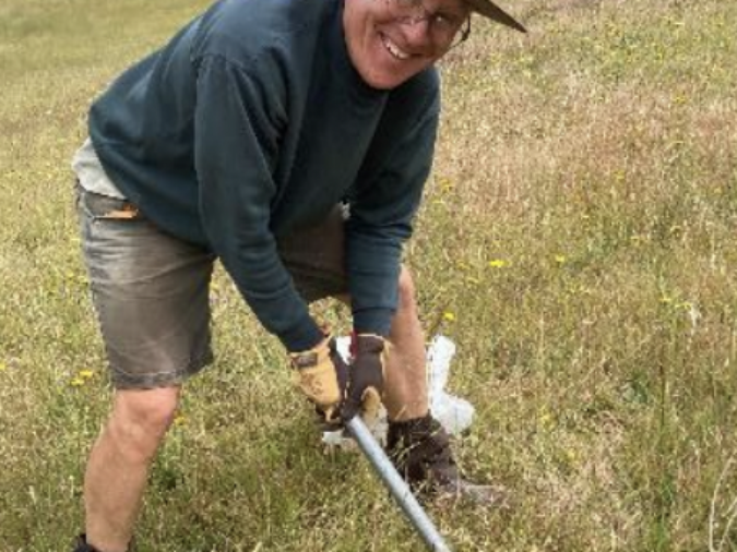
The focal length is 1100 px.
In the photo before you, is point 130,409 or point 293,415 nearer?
point 130,409

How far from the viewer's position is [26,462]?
14.4 feet

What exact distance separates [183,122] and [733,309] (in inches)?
99.0

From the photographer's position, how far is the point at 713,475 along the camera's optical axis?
3.47 m

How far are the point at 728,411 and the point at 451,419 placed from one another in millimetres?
1104

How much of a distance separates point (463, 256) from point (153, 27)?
2982 cm

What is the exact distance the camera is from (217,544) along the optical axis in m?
3.87

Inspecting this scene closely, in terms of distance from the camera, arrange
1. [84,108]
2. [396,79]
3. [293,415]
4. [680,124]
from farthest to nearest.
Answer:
1. [84,108]
2. [680,124]
3. [293,415]
4. [396,79]

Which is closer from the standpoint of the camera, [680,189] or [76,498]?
[76,498]

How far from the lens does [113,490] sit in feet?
11.8

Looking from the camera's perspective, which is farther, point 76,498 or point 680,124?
point 680,124

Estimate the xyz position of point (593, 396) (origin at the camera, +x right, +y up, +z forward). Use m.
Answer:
(0.90, -0.48, 4.34)

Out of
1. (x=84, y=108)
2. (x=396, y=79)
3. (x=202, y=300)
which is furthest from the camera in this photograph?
(x=84, y=108)

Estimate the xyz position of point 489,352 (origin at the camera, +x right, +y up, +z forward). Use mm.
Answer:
(536, -340, 4829)

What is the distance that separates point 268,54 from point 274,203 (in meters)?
0.62

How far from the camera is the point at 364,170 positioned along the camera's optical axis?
147 inches

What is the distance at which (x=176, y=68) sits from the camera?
10.7ft

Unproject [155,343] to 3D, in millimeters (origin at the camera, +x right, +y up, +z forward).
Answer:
(-693, -219, 3580)

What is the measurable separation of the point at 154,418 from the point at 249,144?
1044 millimetres

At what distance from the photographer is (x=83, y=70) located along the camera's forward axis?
87.7ft

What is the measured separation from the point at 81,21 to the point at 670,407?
33.9 metres

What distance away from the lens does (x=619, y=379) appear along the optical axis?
443 centimetres

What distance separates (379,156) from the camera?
3.64 metres
